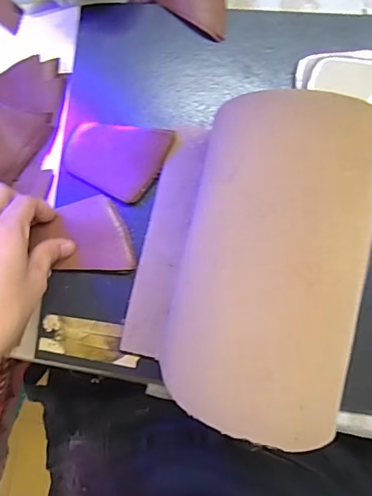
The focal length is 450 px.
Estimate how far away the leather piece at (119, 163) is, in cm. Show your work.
Edges: (63, 149), (170, 149)
Real span ≈ 8.5 cm
Span in pixels = 170 - 63 = 107 px
Distance from the camera = focal length · real span / span in pixels = 450 · 8.5 / 107 = 35.7 cm
